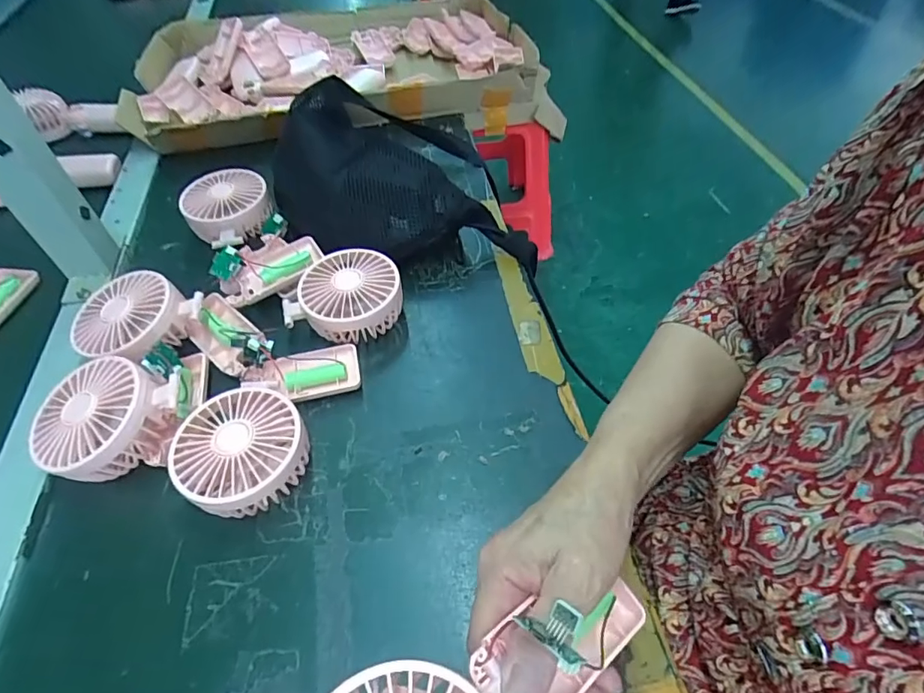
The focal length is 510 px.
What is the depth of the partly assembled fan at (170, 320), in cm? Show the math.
Edge pixels: (75, 316), (272, 344)
Physical size ≈ 16.9 cm
Apparent size = √((272 - 75)² + (344 - 316)²) = 199 px
Depth = focal length × physical size / apparent size = 510 × 16.9 / 199 = 43.3 cm
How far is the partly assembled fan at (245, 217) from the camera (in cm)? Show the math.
Edge pixels: (197, 178), (290, 294)
Physical size ≈ 14.7 cm
Apparent size = √((290 - 197)² + (294 - 178)²) = 149 px
Depth = focal length × physical size / apparent size = 510 × 14.7 / 149 = 50.3 cm
